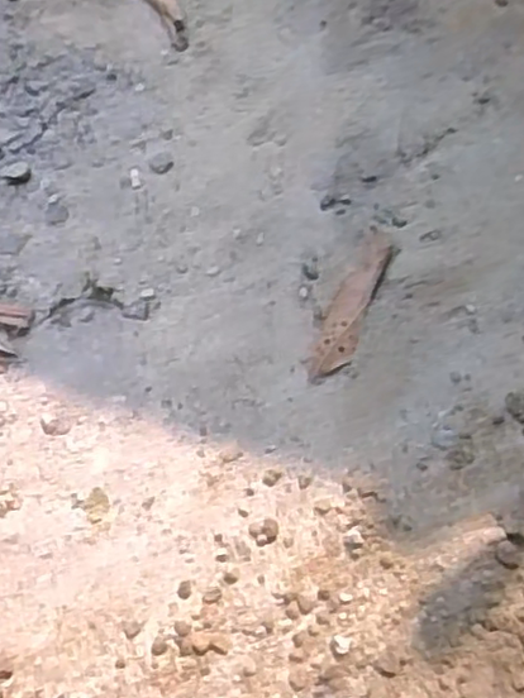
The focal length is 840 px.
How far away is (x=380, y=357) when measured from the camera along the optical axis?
1.047 metres

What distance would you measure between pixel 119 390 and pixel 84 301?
14.0cm

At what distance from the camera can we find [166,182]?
121.5 cm

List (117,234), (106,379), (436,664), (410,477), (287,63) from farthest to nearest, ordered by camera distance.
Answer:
(287,63) → (117,234) → (106,379) → (410,477) → (436,664)

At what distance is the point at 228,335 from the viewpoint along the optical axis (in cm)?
108.9

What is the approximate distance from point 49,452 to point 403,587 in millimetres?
453

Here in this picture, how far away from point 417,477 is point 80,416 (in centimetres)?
41.8

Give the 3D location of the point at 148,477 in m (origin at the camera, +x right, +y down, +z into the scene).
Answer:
(-0.136, 0.155, 1.001)

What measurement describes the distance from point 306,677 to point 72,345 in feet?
1.668

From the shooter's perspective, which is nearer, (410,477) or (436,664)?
(436,664)

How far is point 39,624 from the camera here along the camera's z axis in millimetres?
915

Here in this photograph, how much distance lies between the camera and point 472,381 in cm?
101.7

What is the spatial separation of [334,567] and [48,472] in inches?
14.37

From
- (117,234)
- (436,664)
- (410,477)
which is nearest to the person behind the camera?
(436,664)

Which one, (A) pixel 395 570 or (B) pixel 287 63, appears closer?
(A) pixel 395 570

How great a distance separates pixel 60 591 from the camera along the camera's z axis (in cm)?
93.2

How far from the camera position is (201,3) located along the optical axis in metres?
1.387

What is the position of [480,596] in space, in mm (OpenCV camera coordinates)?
(238, 269, 901)

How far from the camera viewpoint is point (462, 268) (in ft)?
3.577

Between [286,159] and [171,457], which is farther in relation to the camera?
[286,159]

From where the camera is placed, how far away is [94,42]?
1.340 meters

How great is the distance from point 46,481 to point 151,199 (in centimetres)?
42.8

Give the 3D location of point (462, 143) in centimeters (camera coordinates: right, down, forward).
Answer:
(27.5, -27.9, 120.6)
